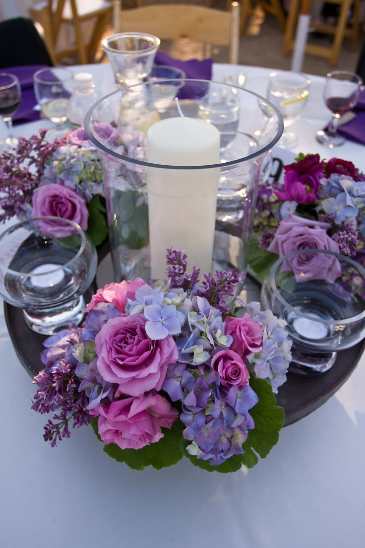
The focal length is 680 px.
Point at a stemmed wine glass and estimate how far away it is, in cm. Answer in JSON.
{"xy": [288, 100], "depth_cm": 112.7}
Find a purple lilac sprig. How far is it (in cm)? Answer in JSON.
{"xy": [61, 399], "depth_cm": 67.1}
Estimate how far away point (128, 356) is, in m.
0.647
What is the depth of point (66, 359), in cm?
68.8
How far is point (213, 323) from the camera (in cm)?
66.7
